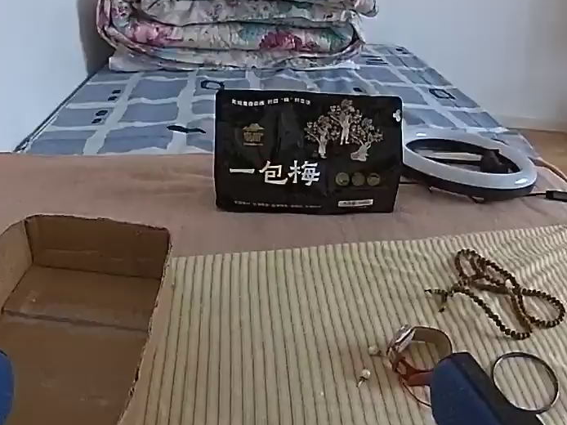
**Question:** To put the cardboard box at (59, 293) dead centre, is aiming the camera a bit more to the left the correct fix?
**Answer:** yes

**Question:** If the camera rolled a half turn around its lens axis, which side of the image would the cardboard box at (59, 293) be on, left or right?
**Answer:** right

